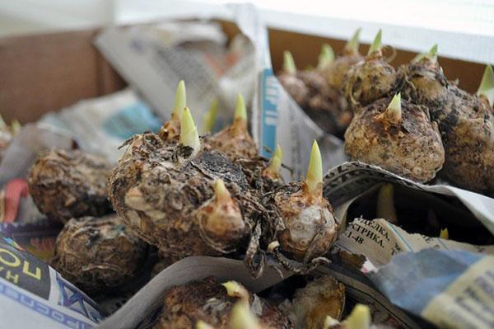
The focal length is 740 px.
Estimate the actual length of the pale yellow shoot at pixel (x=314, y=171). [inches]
1.1 inches
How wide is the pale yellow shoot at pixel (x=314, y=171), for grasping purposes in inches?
0.3 inches
